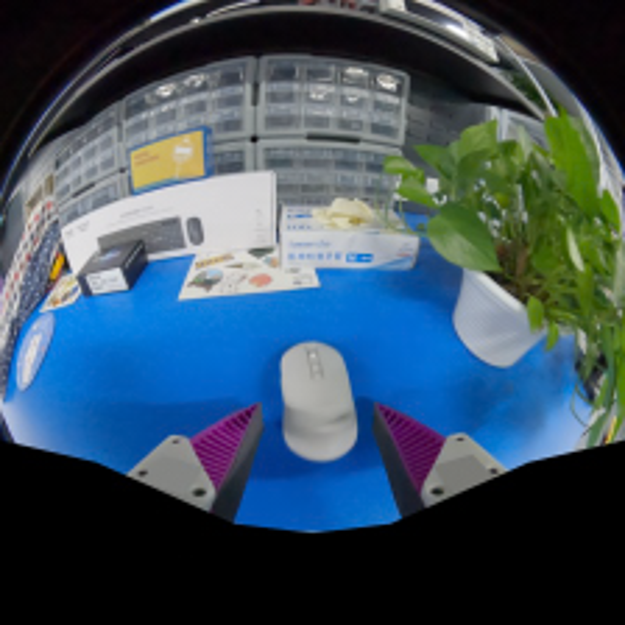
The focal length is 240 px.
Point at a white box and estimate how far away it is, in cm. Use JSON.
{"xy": [305, 241], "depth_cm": 34.3}
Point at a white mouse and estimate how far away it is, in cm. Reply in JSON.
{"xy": [319, 422], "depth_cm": 17.2}
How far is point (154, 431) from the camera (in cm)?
17.7
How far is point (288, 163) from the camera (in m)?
0.382
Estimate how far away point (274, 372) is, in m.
0.241
